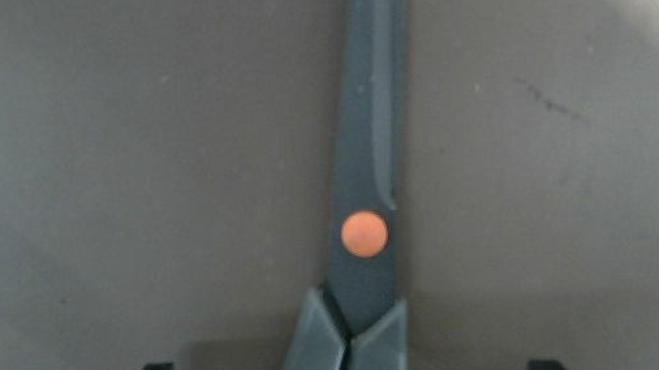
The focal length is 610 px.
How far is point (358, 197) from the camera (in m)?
0.133
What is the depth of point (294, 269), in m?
0.141
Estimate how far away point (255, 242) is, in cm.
14.0
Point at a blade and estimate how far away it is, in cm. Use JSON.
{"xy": [362, 280], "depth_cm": 13.6}
